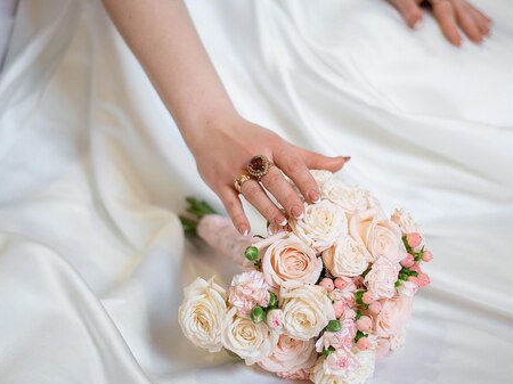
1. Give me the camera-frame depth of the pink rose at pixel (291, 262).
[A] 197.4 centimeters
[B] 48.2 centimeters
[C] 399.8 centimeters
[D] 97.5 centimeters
D
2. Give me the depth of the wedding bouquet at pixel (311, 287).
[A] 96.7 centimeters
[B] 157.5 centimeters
A
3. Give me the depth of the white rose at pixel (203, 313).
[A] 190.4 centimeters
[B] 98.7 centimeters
B
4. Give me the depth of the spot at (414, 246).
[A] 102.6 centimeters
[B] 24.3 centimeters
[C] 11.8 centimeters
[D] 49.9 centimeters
A
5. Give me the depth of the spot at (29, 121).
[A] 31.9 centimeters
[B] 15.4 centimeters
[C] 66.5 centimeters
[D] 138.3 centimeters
D
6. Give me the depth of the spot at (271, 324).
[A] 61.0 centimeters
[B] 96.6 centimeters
B
